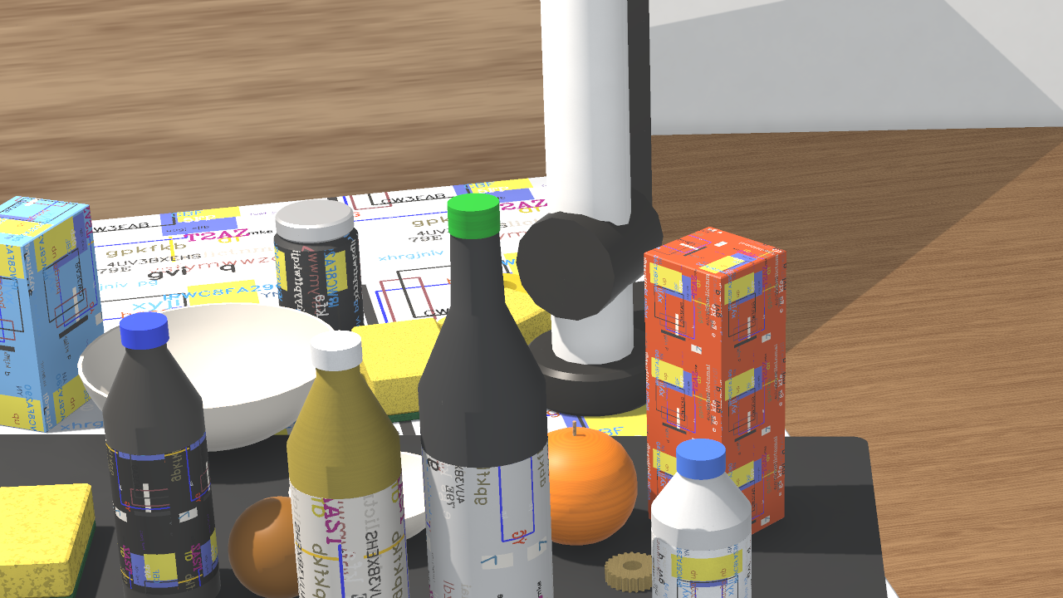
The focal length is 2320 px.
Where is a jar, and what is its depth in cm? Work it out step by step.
Location: (320, 262)
Edge pixels: (313, 200), (321, 319)
Size in the image = √((321 − 313)² + (319 − 200)²) = 119 px
Actual size ≈ 9.5 cm
Distance = focal length × actual size ÷ size in the image = 2320 × 9.5 ÷ 119 = 185.2 cm
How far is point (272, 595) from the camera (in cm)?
150.0
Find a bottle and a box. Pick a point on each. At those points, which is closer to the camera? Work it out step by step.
Bottle: at (483, 430), depth ≈ 134.4 cm
Box: at (718, 361), depth ≈ 150.6 cm
Depths: 134.4 < 150.6
Closer to the camera: bottle
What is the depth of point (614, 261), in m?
1.707
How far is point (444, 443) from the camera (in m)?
1.355
